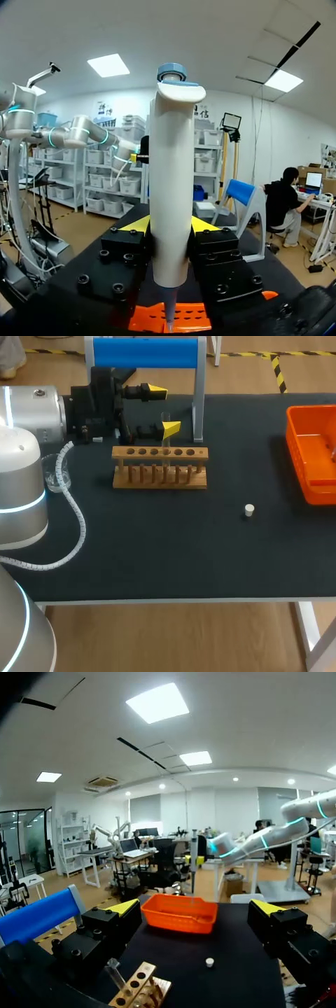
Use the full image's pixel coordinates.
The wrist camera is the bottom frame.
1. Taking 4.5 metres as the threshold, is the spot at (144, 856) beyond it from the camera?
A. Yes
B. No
B
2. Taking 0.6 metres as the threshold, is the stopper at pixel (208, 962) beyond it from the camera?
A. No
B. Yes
A
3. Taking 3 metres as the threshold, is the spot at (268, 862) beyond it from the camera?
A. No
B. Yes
B
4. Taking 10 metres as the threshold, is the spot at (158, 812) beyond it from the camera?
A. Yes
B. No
B
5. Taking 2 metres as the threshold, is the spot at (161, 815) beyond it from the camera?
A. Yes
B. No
A
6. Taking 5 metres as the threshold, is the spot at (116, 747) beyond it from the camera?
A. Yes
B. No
B
